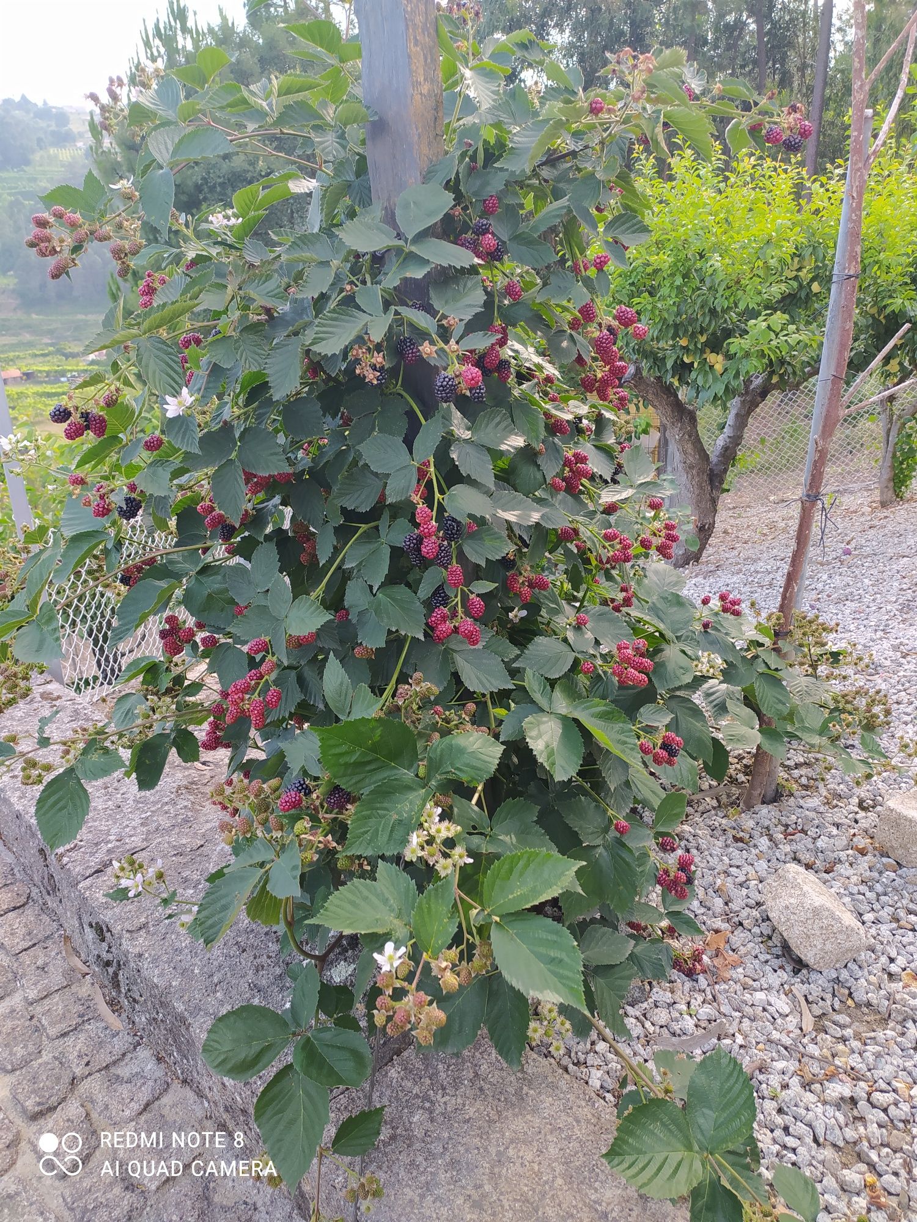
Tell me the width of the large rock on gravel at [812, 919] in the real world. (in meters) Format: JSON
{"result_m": 0.12}
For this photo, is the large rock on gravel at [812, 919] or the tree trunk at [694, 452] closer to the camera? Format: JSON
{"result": "large rock on gravel"}
